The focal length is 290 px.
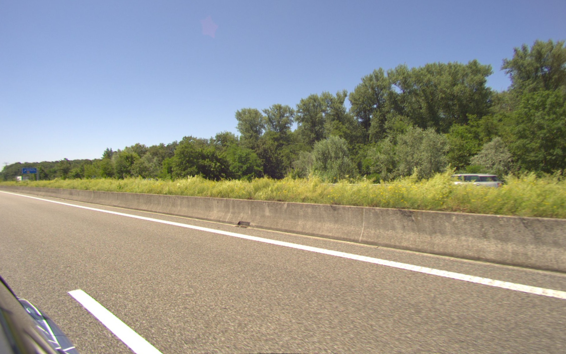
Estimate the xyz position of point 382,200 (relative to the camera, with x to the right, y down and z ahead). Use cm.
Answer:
(250, 56, 705)

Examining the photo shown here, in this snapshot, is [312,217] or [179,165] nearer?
[312,217]

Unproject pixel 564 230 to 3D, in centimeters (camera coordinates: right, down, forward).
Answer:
(458, 85, 472)

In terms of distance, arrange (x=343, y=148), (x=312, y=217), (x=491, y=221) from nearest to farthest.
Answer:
(x=491, y=221), (x=312, y=217), (x=343, y=148)

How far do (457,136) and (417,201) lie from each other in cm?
5951

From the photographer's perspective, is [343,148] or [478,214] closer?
[478,214]

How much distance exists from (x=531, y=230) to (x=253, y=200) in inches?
270

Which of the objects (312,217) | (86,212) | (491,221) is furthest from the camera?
(86,212)

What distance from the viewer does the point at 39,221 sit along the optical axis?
11.1 meters

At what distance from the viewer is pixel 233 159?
246ft

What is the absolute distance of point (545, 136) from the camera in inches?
1404

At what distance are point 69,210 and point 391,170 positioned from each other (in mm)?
39902

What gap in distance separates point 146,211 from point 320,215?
981 cm

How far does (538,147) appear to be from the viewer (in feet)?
127

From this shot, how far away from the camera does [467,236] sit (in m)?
5.57

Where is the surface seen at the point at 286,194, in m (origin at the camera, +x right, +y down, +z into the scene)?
(0.25, 0.54, 8.92)

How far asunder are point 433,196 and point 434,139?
33623mm

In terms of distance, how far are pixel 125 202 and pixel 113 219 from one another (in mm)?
5502

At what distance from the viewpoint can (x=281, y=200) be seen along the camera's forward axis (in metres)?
8.88

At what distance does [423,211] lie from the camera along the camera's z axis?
607 centimetres

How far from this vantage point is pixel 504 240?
5202mm

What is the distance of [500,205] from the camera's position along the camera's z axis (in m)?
5.62
